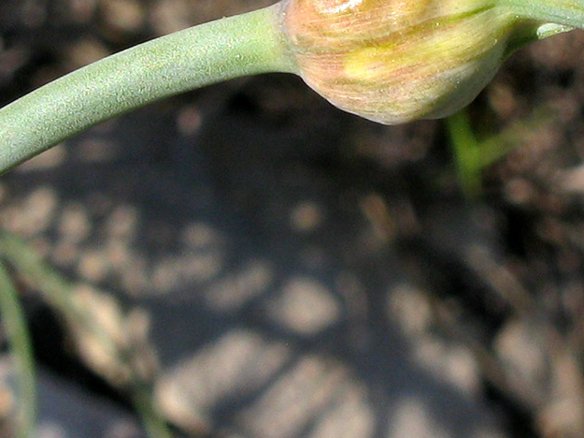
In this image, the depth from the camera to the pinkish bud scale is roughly 84 millimeters.
